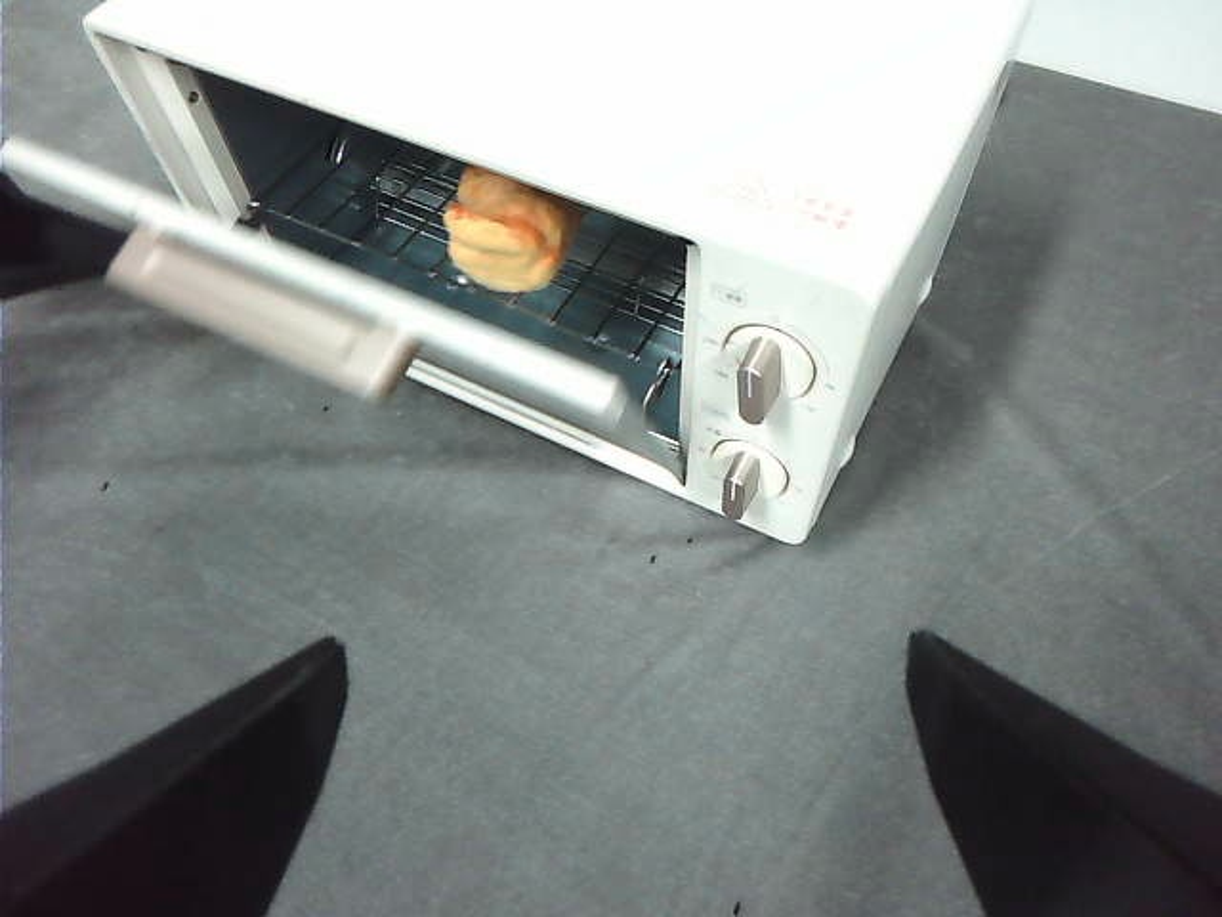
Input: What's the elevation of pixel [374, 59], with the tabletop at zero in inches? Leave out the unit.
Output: 8.2
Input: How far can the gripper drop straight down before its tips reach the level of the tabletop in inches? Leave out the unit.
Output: 11.3
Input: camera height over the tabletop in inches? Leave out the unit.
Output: 16.0
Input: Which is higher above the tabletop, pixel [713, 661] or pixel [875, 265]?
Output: pixel [875, 265]
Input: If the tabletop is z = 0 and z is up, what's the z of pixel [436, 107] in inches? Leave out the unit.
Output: 8.1
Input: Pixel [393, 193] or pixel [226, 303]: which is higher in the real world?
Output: pixel [226, 303]
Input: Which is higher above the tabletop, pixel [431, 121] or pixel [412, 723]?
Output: pixel [431, 121]
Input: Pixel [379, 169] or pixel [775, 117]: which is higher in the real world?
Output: pixel [775, 117]
